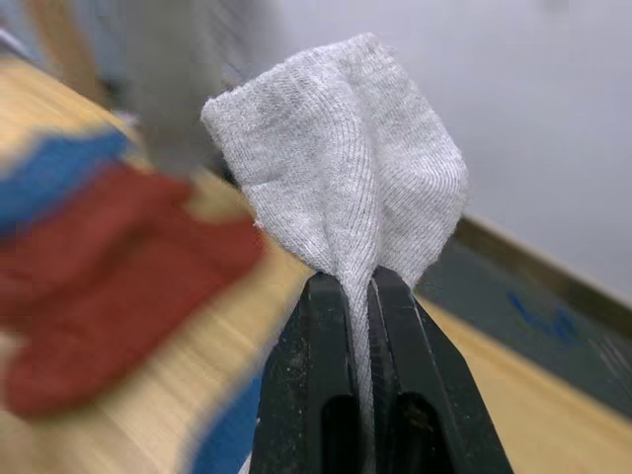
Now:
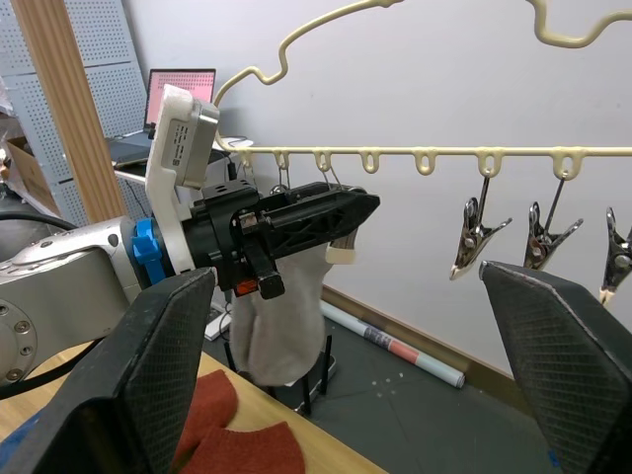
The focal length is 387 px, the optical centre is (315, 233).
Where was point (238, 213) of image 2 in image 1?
moved
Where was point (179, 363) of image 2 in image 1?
on the gripper
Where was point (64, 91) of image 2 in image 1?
out of view
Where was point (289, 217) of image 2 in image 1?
moved
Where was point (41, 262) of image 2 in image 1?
out of view
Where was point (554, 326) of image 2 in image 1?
on the gripper
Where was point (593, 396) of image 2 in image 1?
on the gripper
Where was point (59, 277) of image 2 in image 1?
out of view
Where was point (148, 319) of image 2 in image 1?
on the gripper
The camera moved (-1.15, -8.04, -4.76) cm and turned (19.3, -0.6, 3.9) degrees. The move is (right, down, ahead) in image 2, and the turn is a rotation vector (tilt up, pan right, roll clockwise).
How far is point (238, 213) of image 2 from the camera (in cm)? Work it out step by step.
Same point in image 1: it moved, so can't triangulate
Depth by eye ≈ 21.3 cm
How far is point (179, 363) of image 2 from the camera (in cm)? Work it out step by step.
Same point in image 1: it moves with the camera, so can't triangulate
Depth by eye ≈ 7.7 cm
